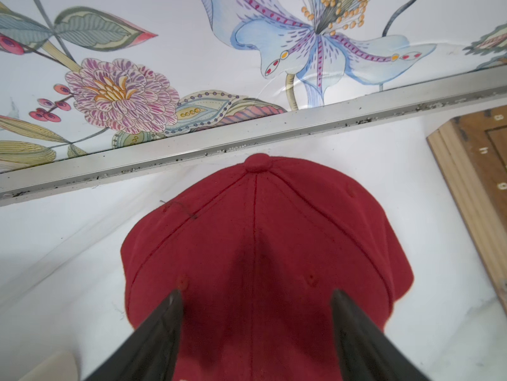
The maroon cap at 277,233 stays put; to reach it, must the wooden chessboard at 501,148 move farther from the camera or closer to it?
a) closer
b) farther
a

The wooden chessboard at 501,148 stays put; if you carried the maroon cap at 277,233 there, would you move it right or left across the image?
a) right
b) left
a

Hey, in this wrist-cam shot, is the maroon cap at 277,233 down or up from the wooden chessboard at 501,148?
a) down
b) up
a

